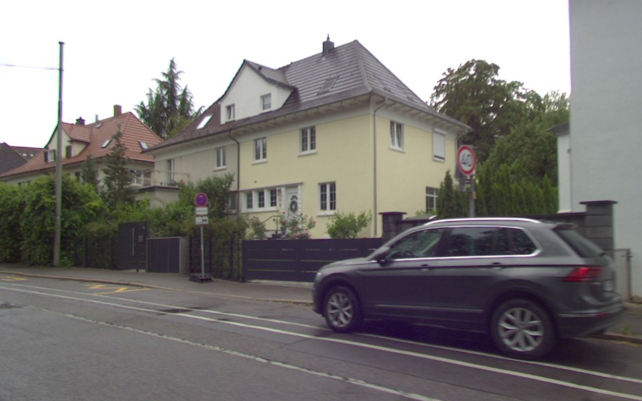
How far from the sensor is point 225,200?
92.6ft

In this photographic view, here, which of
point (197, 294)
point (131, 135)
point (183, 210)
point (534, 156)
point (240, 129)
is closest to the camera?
point (197, 294)

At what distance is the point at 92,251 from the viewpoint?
20.9 m

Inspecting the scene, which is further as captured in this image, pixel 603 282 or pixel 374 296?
pixel 374 296

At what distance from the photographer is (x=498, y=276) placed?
582 cm

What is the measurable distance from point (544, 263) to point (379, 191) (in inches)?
667

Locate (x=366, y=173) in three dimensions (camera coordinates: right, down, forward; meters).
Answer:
(2.03, -1.19, 22.25)

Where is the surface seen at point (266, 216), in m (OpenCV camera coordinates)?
(-2.87, 0.84, 26.62)

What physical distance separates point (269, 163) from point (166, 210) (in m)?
5.74

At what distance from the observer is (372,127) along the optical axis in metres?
22.4

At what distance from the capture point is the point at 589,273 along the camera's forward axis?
536cm

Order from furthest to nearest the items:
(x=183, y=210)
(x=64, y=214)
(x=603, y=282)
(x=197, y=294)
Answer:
1. (x=183, y=210)
2. (x=64, y=214)
3. (x=197, y=294)
4. (x=603, y=282)

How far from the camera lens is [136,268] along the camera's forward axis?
18.3m

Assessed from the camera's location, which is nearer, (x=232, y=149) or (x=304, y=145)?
(x=304, y=145)

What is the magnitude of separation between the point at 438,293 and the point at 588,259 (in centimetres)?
180

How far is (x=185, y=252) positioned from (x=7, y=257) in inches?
515

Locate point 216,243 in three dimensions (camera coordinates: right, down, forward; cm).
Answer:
(-332, 133, 1591)

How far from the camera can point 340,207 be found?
75.9 ft

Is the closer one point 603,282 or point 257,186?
point 603,282

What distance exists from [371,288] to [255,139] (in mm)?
21562

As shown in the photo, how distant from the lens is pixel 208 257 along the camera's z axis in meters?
16.2

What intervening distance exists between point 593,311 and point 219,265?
1226 cm

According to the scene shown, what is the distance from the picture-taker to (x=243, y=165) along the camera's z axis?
1111 inches
